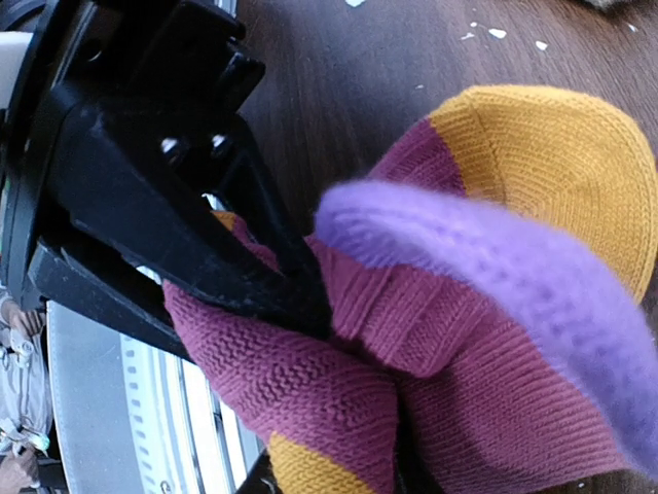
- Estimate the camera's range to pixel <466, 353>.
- 0.070 m
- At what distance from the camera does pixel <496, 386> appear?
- 0.065 m
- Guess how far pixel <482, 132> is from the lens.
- 0.072 m
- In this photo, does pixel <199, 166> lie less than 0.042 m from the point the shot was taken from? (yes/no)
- no
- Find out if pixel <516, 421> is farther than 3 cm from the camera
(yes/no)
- yes
